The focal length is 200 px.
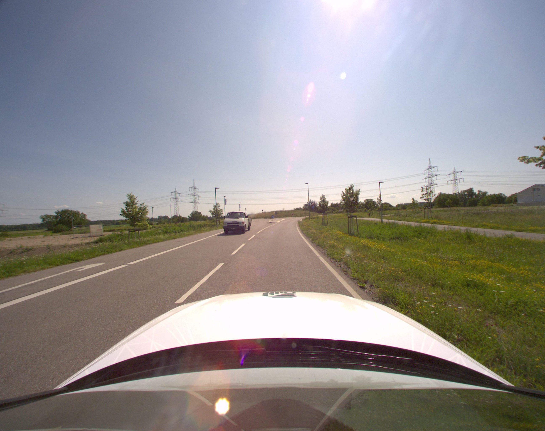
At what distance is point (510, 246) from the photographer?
30.5ft

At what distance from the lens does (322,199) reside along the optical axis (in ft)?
102

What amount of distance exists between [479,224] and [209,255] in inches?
902

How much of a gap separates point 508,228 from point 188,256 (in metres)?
22.3

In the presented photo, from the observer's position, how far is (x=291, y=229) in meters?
19.3

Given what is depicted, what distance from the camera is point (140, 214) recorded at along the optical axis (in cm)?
1580

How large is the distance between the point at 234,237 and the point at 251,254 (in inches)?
260

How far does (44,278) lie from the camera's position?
18.1ft

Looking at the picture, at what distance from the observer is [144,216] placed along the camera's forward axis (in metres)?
16.6

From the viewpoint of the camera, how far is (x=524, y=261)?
22.3 feet

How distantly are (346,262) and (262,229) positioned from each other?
1540 cm

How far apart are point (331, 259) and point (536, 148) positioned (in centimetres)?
508

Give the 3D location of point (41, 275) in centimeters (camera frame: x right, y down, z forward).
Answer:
(-699, 179, 608)

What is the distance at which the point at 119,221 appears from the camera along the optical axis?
1432cm

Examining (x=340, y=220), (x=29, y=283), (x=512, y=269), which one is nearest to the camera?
(x=29, y=283)

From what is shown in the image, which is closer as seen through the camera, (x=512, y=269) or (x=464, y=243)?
(x=512, y=269)

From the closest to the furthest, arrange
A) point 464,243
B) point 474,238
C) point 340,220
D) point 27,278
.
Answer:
point 27,278, point 464,243, point 474,238, point 340,220

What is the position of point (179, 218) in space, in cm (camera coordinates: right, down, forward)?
(-3316, 159, 6987)

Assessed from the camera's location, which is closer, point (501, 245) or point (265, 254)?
point (265, 254)

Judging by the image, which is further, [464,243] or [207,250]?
[464,243]

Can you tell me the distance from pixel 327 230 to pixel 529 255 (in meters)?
9.91

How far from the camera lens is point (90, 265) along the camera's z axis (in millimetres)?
7063

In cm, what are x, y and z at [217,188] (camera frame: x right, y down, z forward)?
(-755, -329, 2598)
